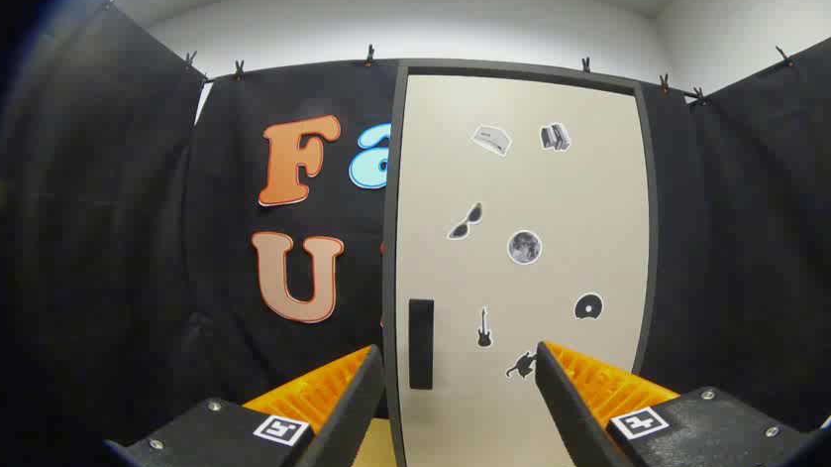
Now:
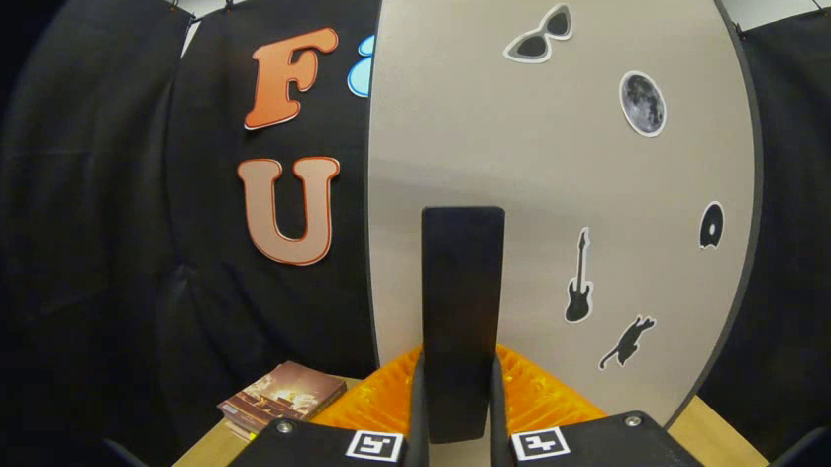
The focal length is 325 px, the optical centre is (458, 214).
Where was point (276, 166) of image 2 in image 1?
[288, 240]
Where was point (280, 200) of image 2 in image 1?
[291, 269]
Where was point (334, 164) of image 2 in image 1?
[339, 244]
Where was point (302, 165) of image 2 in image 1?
[311, 242]
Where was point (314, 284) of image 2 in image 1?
[317, 337]
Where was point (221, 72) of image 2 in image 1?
[234, 144]
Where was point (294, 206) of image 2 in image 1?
[303, 275]
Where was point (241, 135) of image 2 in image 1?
[255, 208]
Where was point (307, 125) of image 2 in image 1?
[314, 207]
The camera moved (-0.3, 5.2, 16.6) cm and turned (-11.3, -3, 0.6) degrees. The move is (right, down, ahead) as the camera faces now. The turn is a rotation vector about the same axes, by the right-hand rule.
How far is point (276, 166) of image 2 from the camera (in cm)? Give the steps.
Same point in image 1: (288, 240)
Lens distortion: too large to triangulate
Estimated depth ≈ 67.9 cm
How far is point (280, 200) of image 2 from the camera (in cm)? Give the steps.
Same point in image 1: (291, 269)
Lens distortion: too large to triangulate
Estimated depth ≈ 68.7 cm
